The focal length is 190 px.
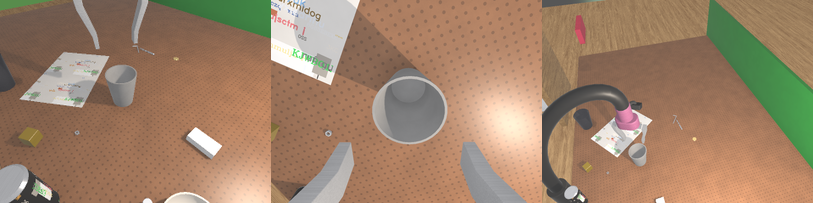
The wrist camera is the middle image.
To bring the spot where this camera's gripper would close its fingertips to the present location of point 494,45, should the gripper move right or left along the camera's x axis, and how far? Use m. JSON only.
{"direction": "right", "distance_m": 0.132}

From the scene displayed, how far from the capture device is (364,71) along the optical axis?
0.995 feet

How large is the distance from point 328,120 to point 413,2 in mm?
236

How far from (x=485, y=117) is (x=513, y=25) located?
0.151m

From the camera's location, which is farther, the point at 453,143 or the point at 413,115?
the point at 453,143

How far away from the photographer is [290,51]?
0.291 metres

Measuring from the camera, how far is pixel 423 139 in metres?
0.234

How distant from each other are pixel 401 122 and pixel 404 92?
6.4 centimetres

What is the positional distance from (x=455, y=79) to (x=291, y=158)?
33.6 cm

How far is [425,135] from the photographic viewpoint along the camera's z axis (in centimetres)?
23.8

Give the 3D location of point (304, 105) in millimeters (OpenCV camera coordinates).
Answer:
(-174, 7, 325)

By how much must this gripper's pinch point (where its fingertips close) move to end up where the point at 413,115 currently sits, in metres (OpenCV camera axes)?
(0.010, -0.018, 0.144)

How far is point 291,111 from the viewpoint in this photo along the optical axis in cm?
32.9

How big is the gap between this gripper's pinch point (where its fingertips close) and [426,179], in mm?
276

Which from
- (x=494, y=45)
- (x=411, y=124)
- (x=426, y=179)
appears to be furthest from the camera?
(x=426, y=179)

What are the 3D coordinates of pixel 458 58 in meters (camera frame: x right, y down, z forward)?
(0.080, -0.067, 0.296)

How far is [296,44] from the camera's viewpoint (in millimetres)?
287

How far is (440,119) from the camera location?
0.758 feet

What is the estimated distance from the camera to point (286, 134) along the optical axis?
34.6 cm

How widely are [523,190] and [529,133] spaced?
0.140 meters

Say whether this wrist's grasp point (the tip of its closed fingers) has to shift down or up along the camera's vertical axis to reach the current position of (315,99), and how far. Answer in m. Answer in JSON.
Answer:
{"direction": "up", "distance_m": 0.043}

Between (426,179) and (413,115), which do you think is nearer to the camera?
(413,115)

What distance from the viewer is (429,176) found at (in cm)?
38.5

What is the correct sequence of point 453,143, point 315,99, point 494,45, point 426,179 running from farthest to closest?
point 426,179, point 453,143, point 315,99, point 494,45

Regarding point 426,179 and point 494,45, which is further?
point 426,179

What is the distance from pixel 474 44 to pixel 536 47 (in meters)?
0.094

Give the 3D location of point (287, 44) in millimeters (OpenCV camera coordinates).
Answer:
(-178, -85, 287)
